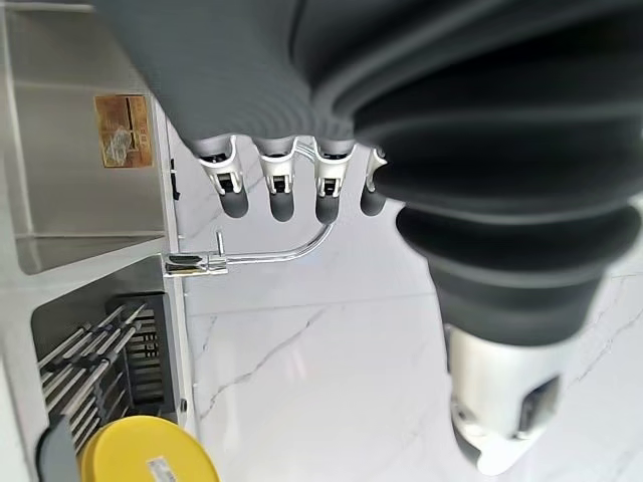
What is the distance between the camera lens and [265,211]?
25.90 inches

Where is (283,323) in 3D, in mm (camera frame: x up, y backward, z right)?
(-146, -714, -103)

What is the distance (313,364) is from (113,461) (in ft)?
1.526

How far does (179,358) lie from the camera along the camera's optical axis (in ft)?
1.770

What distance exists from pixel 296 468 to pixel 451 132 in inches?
36.24

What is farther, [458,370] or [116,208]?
[116,208]

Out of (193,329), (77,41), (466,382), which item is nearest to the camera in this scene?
(466,382)

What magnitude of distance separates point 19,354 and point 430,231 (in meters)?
0.236

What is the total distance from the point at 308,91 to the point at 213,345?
27.80 inches

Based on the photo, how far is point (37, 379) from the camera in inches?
7.55

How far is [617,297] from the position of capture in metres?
0.798

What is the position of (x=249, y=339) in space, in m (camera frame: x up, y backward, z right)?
(-0.179, -0.703, -0.177)

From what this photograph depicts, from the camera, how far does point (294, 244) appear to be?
2.246ft

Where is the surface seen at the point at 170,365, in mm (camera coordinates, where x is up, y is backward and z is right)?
(-169, -507, -255)

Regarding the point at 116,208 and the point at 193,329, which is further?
the point at 193,329

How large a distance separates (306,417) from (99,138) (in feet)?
2.319

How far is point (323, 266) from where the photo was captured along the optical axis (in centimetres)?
71.0

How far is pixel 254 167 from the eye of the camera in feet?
2.091

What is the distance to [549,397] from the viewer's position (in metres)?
0.080

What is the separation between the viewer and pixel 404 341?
0.789 metres

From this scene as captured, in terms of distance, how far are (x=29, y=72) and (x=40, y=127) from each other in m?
0.076

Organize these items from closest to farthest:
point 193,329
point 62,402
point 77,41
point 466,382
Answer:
point 466,382, point 62,402, point 77,41, point 193,329
